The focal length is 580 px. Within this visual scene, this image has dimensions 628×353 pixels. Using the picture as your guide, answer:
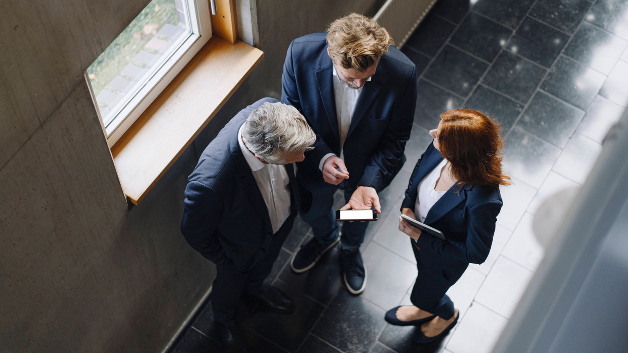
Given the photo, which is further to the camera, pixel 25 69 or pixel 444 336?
pixel 444 336

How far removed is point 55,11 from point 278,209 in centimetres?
151

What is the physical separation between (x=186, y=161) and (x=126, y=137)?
377mm

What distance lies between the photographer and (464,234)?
9.13 ft

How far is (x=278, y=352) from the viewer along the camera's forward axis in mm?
3730

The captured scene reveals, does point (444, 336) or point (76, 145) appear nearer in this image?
point (76, 145)

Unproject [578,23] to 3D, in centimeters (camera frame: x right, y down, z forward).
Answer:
(243, -141, 533)

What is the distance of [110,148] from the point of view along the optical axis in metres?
2.61

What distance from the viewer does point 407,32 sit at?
5016 millimetres

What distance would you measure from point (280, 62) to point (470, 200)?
4.83 feet

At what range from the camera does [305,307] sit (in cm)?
391

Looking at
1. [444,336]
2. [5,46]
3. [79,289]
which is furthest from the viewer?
[444,336]

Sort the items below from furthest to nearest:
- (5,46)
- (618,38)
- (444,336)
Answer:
(618,38) > (444,336) > (5,46)

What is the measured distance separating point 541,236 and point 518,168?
0.61m

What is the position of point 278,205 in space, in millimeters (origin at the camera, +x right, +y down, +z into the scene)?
(-182, 145, 2932)

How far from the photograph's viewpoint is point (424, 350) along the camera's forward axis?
376 cm

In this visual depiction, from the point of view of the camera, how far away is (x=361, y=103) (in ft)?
9.23

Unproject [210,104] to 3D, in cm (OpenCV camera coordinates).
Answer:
(-50, -35, 279)

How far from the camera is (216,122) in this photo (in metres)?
3.03

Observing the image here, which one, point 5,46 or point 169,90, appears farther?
point 169,90

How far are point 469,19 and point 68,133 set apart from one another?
167 inches

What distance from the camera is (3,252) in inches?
79.1

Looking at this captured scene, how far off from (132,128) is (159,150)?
0.19 m
